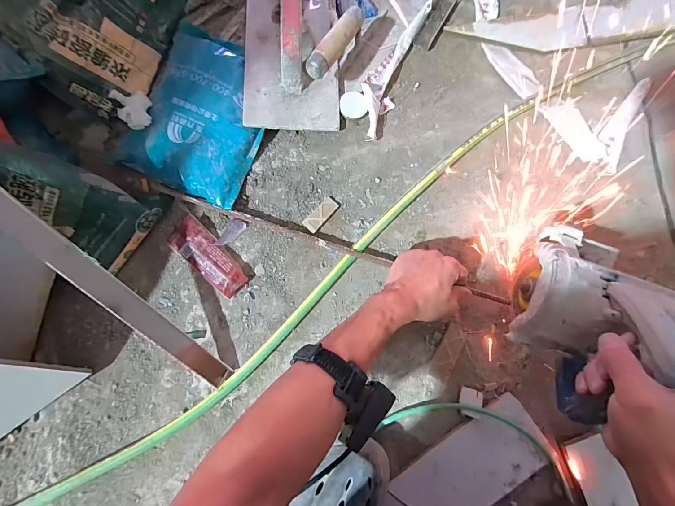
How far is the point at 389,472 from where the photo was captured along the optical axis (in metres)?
0.403

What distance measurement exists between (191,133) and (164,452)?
1.508ft

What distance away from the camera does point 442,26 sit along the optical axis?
518 mm

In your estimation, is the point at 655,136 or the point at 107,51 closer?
the point at 107,51

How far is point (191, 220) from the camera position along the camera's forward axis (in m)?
0.454

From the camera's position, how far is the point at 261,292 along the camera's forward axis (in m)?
0.460

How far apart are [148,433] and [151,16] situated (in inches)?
24.79

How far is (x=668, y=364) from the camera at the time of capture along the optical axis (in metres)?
0.255

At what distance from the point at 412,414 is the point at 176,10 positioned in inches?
28.86

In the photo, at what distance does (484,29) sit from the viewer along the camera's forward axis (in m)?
0.517

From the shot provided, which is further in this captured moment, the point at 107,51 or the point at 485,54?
the point at 485,54

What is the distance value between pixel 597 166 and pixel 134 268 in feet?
2.380

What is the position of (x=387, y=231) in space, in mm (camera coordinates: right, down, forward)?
(78, -33, 470)

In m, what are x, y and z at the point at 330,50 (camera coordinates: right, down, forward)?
(-0.009, -0.284, 0.427)

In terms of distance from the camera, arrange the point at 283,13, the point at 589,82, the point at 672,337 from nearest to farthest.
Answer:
the point at 672,337 → the point at 283,13 → the point at 589,82

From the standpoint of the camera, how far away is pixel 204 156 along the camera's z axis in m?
0.440

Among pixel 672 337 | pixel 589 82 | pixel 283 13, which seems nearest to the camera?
pixel 672 337

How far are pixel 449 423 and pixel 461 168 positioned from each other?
0.380 m

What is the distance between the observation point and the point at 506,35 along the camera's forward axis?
0.516 metres

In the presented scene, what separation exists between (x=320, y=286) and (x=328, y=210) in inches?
4.62

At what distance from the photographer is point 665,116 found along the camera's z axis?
47.3cm

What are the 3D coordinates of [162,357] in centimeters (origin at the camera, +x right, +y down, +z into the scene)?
(-26.0, 15.5, 45.0)

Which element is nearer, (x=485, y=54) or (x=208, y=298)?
(x=208, y=298)
